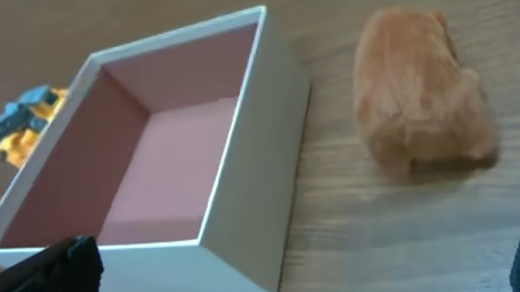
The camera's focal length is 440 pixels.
The width of the brown plush toy is 8 centimeters.
